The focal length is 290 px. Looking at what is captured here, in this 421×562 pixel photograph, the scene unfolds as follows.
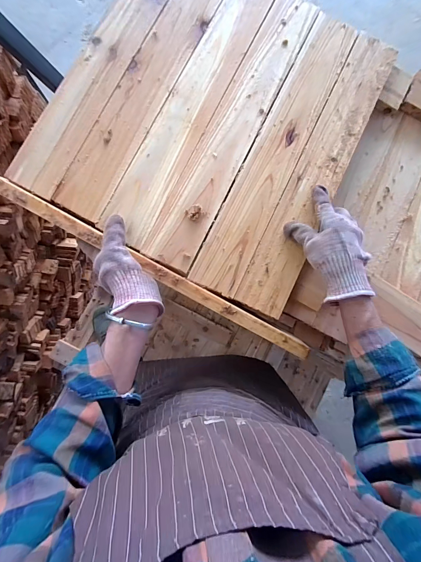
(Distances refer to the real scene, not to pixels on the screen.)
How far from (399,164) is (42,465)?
0.647 metres

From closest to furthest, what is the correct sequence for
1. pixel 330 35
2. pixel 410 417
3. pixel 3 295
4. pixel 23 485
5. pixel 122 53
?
1. pixel 23 485
2. pixel 410 417
3. pixel 122 53
4. pixel 330 35
5. pixel 3 295

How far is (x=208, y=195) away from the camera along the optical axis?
415mm

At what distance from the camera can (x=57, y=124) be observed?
0.392 metres

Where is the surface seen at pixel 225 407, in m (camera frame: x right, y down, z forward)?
(0.018, 0.160, 0.382)

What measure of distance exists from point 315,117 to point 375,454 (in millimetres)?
452

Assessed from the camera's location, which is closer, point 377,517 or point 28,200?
point 377,517

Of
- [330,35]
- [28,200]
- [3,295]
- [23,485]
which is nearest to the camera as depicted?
[23,485]

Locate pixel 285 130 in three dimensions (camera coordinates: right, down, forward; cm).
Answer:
(11.4, -23.2, 43.8)

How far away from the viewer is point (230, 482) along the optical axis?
0.210m

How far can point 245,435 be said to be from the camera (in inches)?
11.06

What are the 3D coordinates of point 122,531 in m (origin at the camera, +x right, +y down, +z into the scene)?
(-0.058, 0.162, 0.197)

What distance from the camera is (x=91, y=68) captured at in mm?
403

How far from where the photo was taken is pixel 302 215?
0.435m

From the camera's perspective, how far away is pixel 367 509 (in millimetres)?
206

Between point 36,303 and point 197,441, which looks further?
point 36,303

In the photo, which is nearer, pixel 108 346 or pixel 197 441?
pixel 197 441

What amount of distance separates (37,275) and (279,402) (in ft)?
4.005

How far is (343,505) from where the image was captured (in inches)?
8.30

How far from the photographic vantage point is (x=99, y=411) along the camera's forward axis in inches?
12.18

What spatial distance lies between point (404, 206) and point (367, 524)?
47.6cm

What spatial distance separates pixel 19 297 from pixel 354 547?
134.0 cm

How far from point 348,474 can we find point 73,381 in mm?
279
